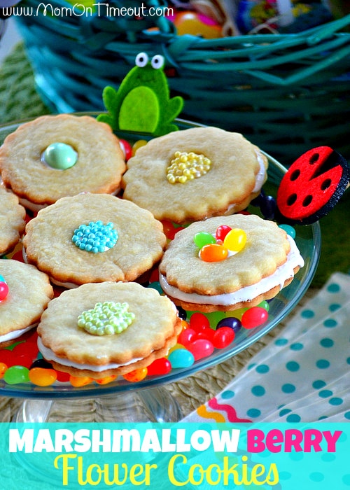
the felt frog decoration seen at 142,100 width (real)	5.0 cm.
the cookie with blue candy dot seen at 93,239 overall length	7.5 cm.
the cookie with blue candy dot seen at 93,239 camera range	55.1 cm.
the felt frog decoration seen at 142,100 distance from viewpoint	64.2 cm.
